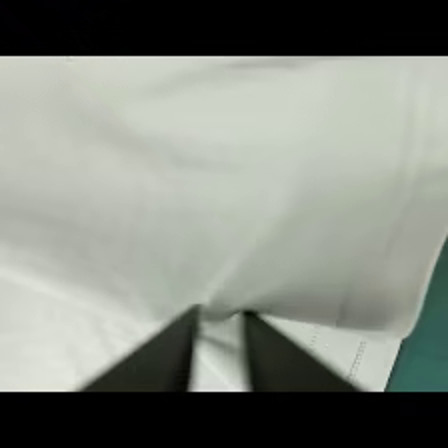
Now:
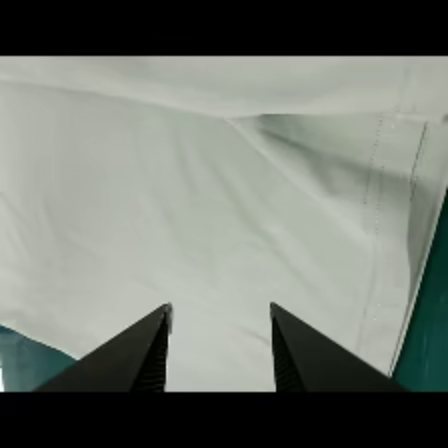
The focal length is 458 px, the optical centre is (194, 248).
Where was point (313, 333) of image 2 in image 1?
on the gripper
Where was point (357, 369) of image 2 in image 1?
on the gripper
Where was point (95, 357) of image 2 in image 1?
on the gripper
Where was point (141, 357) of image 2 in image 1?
on the gripper
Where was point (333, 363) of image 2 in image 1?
on the gripper
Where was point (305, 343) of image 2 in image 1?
on the gripper
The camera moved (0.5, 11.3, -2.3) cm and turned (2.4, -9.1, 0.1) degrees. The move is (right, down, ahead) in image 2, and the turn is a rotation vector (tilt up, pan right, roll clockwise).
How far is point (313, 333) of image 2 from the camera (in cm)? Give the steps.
Same point in image 1: it moves with the camera, so can't triangulate
Estimated depth ≈ 14.0 cm
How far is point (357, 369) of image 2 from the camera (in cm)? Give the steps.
Same point in image 1: it moves with the camera, so can't triangulate
Estimated depth ≈ 11.5 cm
